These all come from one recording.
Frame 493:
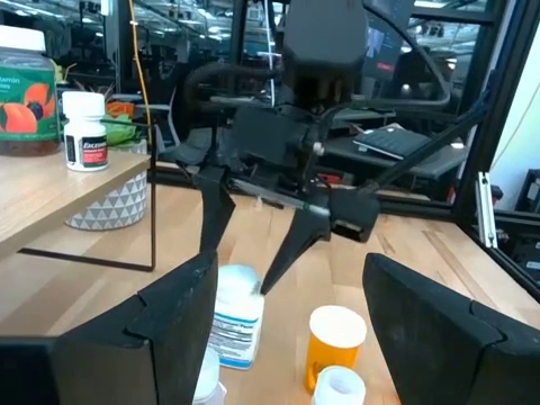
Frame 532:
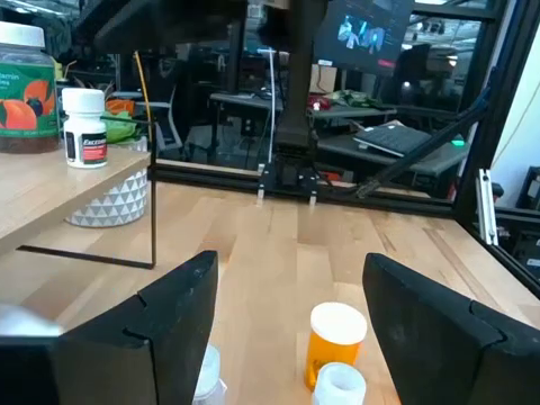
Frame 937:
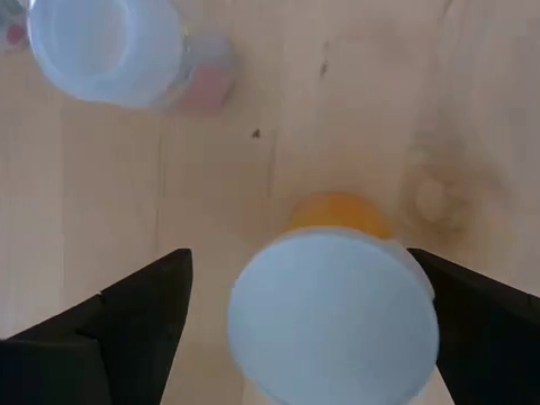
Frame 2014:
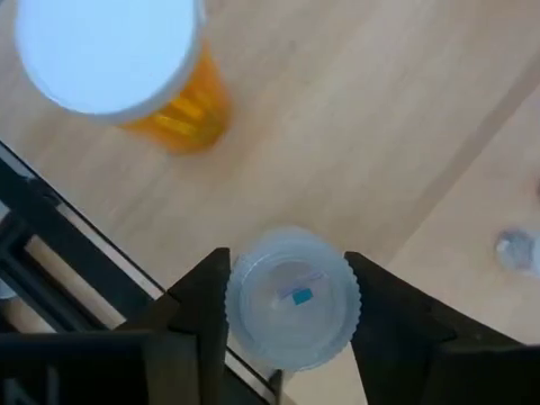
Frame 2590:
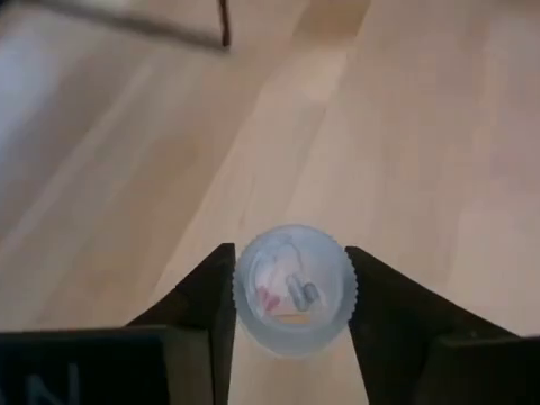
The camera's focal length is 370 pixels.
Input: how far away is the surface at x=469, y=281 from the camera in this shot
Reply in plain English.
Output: The estimated depth of the surface at x=469, y=281 from the camera is 0.197 m.
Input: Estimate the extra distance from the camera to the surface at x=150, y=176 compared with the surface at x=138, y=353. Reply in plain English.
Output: From the viewpoint, the surface at x=150, y=176 is farther than the surface at x=138, y=353 by approximately 0.192 m.
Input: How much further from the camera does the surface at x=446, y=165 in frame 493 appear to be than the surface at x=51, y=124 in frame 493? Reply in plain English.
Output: The distance from the camera to the surface at x=446, y=165 in frame 493 minus the distance to the surface at x=51, y=124 in frame 493 comes out to 0.589 m.
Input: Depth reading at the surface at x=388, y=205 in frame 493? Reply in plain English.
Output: The z-distance from the camera to the surface at x=388, y=205 in frame 493 is 0.772 m.
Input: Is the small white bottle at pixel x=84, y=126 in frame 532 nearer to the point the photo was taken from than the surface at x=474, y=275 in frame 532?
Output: yes
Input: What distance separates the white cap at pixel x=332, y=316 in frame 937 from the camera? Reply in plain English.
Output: Looking through the camera, the white cap at pixel x=332, y=316 in frame 937 is about 0.077 m away.
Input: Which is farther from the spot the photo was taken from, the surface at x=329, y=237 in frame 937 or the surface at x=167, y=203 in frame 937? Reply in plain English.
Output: Out of the surface at x=329, y=237 in frame 937 and the surface at x=167, y=203 in frame 937, the one further from the camera is the surface at x=167, y=203 in frame 937.
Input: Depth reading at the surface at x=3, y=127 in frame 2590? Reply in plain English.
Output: The distance from the camera to the surface at x=3, y=127 in frame 2590 comes out to 0.250 m.
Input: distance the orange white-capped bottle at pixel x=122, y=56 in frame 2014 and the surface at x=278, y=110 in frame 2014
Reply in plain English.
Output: Straight-line distance, the orange white-capped bottle at pixel x=122, y=56 in frame 2014 to the surface at x=278, y=110 in frame 2014: 0.071 m.
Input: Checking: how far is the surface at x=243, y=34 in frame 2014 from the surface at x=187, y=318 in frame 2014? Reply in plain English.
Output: The surface at x=187, y=318 in frame 2014 lies at a distance from the surface at x=243, y=34 in frame 2014 of about 0.121 m.
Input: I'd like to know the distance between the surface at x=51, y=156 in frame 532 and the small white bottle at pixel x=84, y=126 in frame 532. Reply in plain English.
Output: Straight-line distance, the surface at x=51, y=156 in frame 532 to the small white bottle at pixel x=84, y=126 in frame 532: 0.067 m.
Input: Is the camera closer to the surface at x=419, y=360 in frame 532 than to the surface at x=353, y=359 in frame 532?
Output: yes
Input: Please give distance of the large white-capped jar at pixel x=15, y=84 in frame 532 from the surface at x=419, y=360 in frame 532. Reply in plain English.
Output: The real-world distance between the large white-capped jar at pixel x=15, y=84 in frame 532 and the surface at x=419, y=360 in frame 532 is approximately 0.385 m.
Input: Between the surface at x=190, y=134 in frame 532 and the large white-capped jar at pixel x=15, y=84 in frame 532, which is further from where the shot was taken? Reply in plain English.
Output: Of the large white-capped jar at pixel x=15, y=84 in frame 532 and the surface at x=190, y=134 in frame 532, the one farther from the camera is the surface at x=190, y=134 in frame 532.
